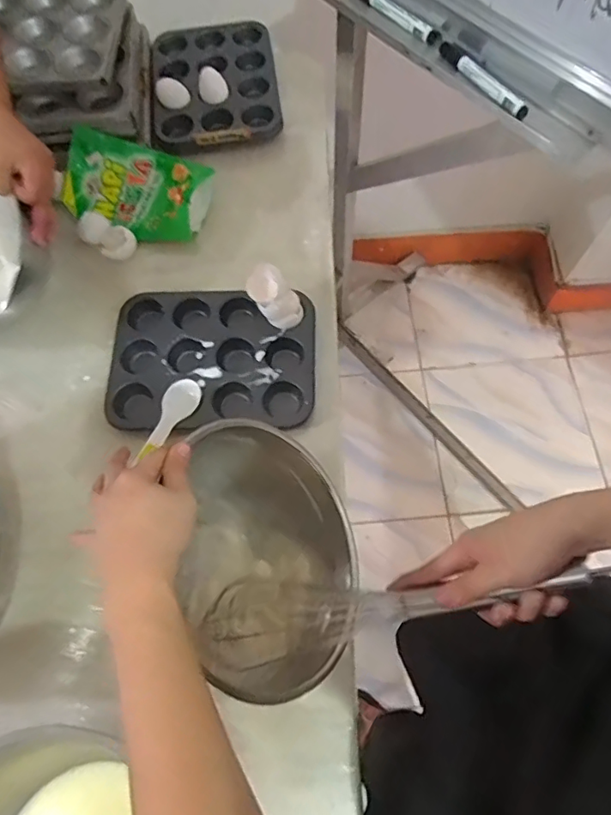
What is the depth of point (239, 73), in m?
0.836
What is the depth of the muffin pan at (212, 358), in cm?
68.2
